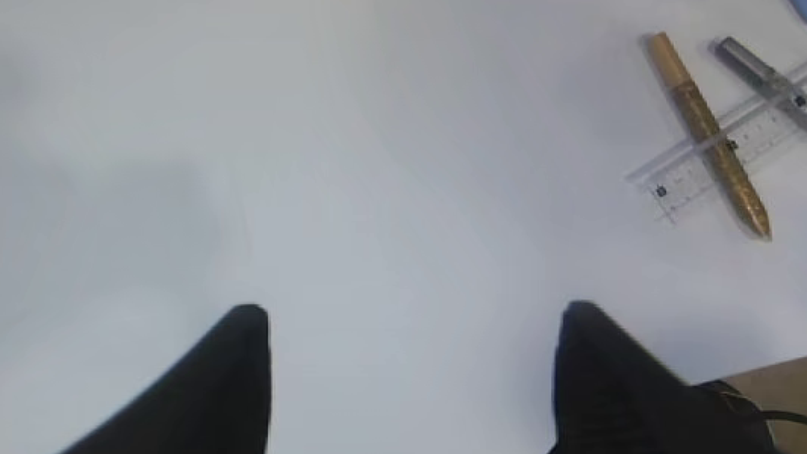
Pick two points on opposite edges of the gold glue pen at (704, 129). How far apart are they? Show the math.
True size ≈ 12.9 cm
Opposite edges: (651, 36), (767, 239)
Size in the image = √((767 − 651)² + (239 − 36)²) = 234 px
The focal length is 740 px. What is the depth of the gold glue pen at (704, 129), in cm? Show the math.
Depth = focal length × true size ÷ size in the image = 740 × 12.9 ÷ 234 = 40.8 cm
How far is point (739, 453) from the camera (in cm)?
7.7
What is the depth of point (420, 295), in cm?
39.4
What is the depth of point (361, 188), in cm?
40.3
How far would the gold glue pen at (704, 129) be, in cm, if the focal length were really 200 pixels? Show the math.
Depth = focal length × true size ÷ size in the image = 200 × 12.9 ÷ 234 = 11.0 cm
